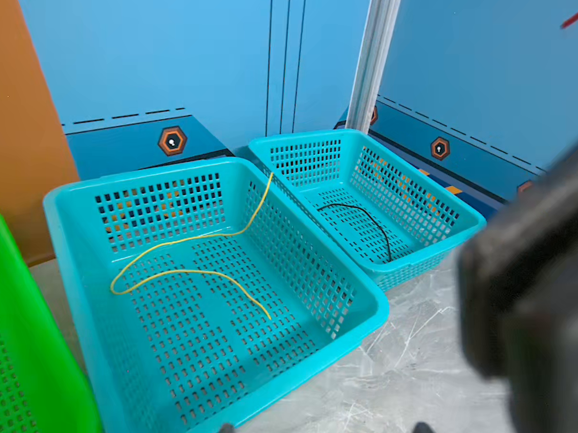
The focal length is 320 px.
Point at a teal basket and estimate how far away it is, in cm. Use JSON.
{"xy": [191, 361], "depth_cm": 36.5}
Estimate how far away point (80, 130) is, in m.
0.41
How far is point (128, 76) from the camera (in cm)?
42.4
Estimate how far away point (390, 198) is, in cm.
64.3
